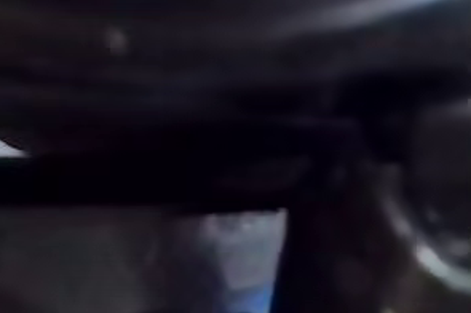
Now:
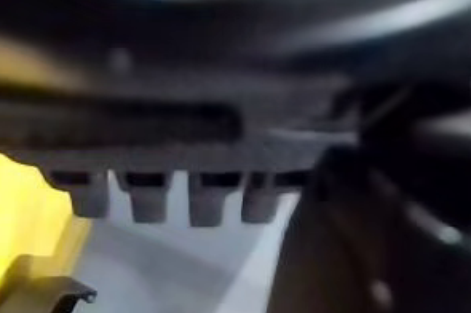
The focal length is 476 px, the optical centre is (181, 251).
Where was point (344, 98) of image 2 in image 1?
on the gripper
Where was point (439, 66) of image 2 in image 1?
on the gripper
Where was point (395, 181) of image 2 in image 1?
on the gripper
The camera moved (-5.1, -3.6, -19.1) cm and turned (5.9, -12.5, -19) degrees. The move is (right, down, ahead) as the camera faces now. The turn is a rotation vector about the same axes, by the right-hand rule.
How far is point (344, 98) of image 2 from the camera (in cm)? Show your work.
Match in image 1: it moves with the camera, so can't triangulate
Estimated depth ≈ 5.2 cm
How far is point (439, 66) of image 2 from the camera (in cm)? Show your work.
Match in image 1: it moves with the camera, so can't triangulate
Estimated depth ≈ 4.8 cm
